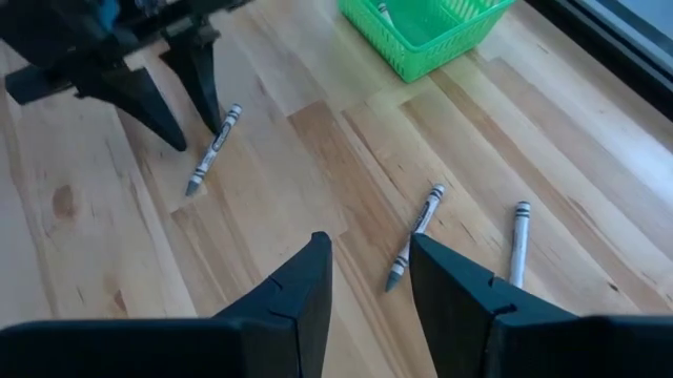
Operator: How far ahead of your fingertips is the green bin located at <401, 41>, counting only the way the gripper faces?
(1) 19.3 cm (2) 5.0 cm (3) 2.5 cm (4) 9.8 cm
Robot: (1) 19.3 cm
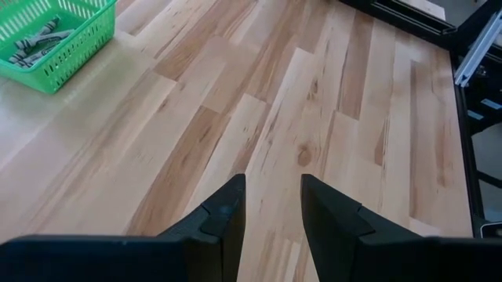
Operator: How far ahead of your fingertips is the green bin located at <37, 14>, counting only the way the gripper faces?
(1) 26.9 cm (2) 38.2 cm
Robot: (1) 26.9 cm
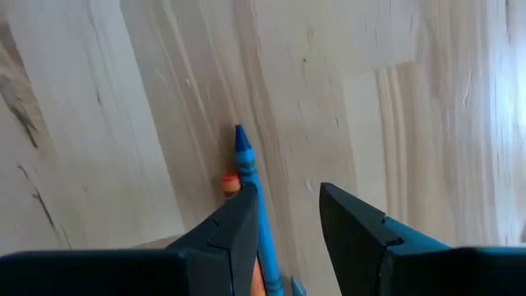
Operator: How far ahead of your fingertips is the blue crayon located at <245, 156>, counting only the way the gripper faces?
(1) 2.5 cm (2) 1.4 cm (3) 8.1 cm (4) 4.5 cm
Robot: (2) 1.4 cm
